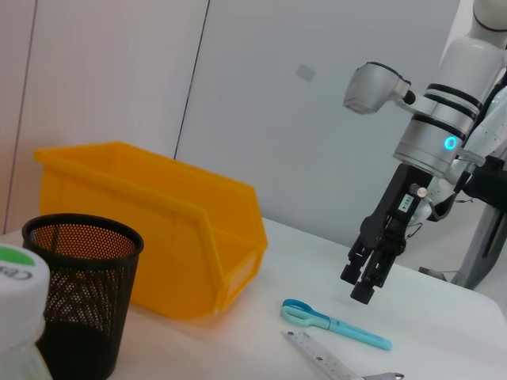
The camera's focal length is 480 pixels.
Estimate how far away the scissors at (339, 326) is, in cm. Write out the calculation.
Physical size ≈ 12.5 cm
Endpoints: (281, 307), (391, 344)
Size in the image = √((391 − 281)² + (344 − 307)²) = 116 px
Depth = focal length × physical size / size in the image = 480 × 12.5 / 116 = 51.7 cm
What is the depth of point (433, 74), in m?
0.774
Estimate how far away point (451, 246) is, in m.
2.982
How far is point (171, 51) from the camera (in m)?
0.774
